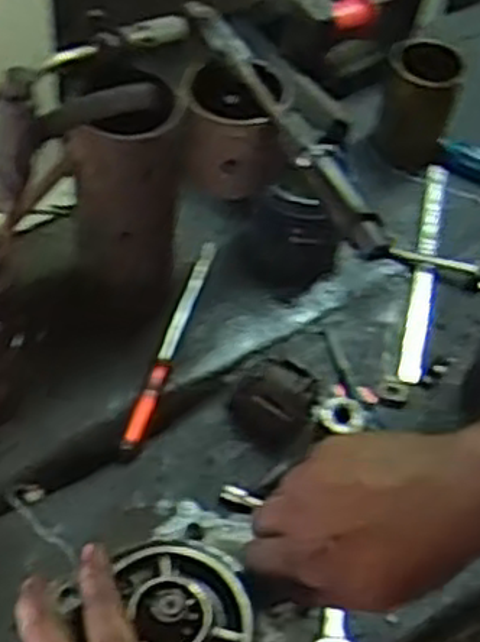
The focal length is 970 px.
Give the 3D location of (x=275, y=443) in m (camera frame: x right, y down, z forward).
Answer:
(0.030, 0.106, 0.843)

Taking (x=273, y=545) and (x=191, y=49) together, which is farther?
(x=191, y=49)

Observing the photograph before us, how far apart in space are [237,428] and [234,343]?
0.093m

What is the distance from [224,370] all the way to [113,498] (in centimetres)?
15.8

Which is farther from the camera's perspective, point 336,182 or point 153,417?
point 153,417

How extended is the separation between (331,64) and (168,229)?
35.3 cm

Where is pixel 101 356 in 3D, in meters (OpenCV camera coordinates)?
(-0.124, 0.032, 0.860)

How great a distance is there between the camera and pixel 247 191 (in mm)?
797

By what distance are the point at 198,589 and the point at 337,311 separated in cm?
44.8

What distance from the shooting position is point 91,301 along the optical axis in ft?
3.058

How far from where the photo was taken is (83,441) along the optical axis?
33.01 inches

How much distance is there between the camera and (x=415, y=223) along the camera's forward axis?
102.2 cm

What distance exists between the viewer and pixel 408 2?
1.038m

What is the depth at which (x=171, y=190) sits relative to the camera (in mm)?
776

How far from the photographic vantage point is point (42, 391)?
83.0 cm

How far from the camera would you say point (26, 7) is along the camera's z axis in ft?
3.351

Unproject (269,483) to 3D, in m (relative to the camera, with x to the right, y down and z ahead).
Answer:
(0.025, 0.138, 0.818)

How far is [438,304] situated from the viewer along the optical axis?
940 millimetres

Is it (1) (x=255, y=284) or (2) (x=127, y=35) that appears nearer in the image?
(2) (x=127, y=35)

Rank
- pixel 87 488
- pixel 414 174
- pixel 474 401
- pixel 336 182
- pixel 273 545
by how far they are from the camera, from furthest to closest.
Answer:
pixel 414 174
pixel 474 401
pixel 87 488
pixel 336 182
pixel 273 545

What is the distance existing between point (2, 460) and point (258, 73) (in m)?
0.387

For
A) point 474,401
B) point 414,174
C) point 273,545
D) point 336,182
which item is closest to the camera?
point 273,545

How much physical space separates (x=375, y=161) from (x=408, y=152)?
39 mm
